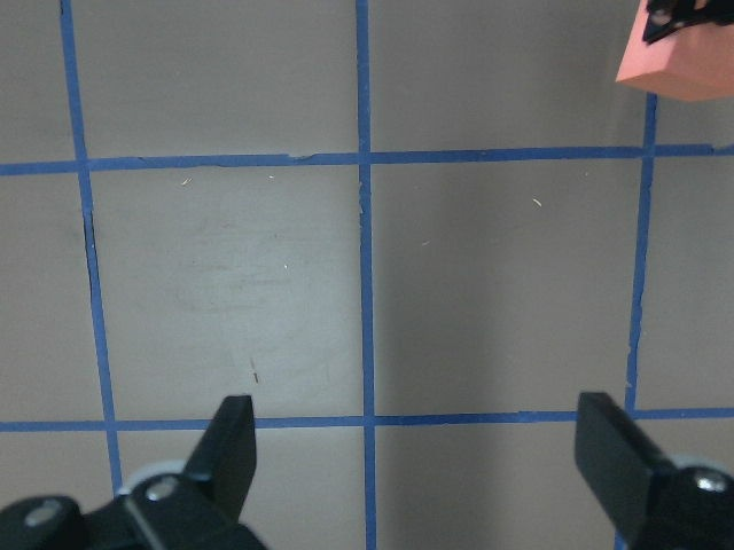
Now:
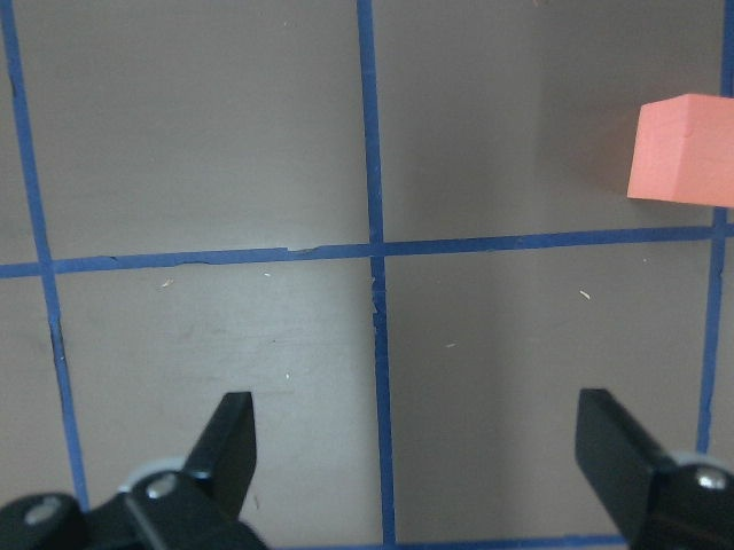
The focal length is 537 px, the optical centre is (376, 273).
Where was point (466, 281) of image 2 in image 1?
[438, 187]
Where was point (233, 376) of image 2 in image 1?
[240, 265]
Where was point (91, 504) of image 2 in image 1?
[111, 378]
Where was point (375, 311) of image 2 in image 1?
[361, 211]
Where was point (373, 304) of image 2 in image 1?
[360, 205]
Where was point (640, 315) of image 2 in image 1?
[582, 221]
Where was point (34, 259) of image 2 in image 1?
[73, 157]
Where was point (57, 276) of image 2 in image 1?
[92, 173]
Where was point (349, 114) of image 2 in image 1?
[344, 40]
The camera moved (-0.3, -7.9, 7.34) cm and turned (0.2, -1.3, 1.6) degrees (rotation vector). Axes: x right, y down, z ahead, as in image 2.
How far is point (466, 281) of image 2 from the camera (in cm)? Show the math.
Match in image 1: (438, 187)
Lens distortion: small
Corrected for the turn = (438, 187) rotated by (-0.2, 1.3, -1.6) degrees = (448, 187)
Shift in y = 187 - 281 = -94 px
Pixels from centre = 187 - 273 = -86 px
Depth = (focal length * move down - pixels from centre * move ahead) / shift = (537 * (-7.9) - (-86) * 7.34) / (-94) = (-4242.3 - (-631.24)) / (-94) = -3611.06 / (-94) = 38.4 cm
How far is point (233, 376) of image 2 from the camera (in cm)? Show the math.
Match in image 1: (240, 265)
Lens distortion: small
Corrected for the turn = (240, 265) rotated by (-0.2, 1.3, -1.6) degrees = (253, 271)
Shift in y = 271 - 376 = -105 px
Pixels from centre = 271 - 273 = -2 px
Depth = (focal length * move down - pixels from centre * move ahead) / shift = (537 * (-7.9) - (-2) * 7.34) / (-105) = (-4242.3 - (-14.68)) / (-105) = -4227.62 / (-105) = 40.3 cm
